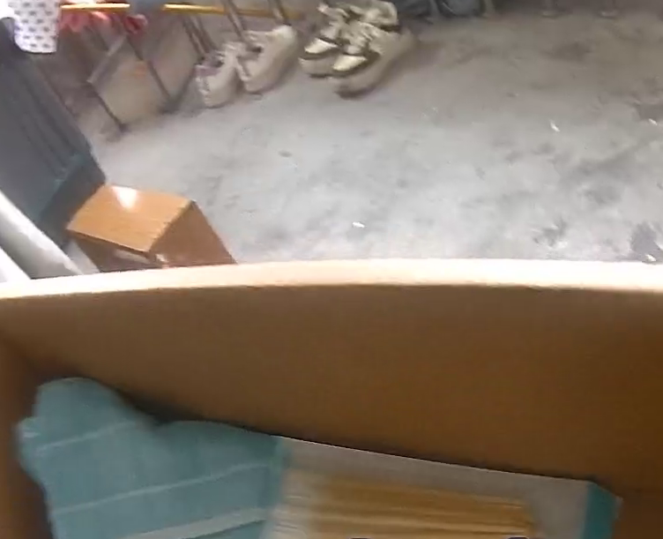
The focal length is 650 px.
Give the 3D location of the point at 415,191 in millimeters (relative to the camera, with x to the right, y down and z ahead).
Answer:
(144, -137, 1145)

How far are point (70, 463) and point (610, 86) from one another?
1.208 m

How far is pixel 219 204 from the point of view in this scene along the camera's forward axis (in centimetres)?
134.6

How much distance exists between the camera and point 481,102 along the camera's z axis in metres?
1.269

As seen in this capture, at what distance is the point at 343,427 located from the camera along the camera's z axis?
0.247 meters

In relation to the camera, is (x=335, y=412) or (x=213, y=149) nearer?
(x=335, y=412)

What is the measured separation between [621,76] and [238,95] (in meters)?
0.937

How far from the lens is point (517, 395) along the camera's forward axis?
196 mm

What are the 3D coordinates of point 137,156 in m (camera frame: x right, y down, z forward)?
(-0.511, -0.307, 1.666)

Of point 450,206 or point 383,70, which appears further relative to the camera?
point 383,70

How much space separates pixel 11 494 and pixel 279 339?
7.00 inches

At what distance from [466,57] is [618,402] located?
4.437ft

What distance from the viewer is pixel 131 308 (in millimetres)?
236

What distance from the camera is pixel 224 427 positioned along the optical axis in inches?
10.83

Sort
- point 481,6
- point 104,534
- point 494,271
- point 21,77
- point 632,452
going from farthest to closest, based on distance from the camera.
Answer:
point 481,6 > point 21,77 > point 104,534 > point 632,452 > point 494,271

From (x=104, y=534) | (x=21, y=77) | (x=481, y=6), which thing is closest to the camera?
(x=104, y=534)

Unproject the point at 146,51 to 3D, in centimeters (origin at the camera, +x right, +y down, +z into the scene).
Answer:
(-56.9, -67.1, 187.8)

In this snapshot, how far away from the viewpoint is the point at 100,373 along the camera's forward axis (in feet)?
0.928

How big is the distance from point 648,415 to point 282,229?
3.453ft

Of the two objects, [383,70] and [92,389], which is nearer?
[92,389]

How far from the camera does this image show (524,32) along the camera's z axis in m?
1.413

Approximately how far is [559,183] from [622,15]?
620mm

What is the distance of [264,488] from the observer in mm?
254
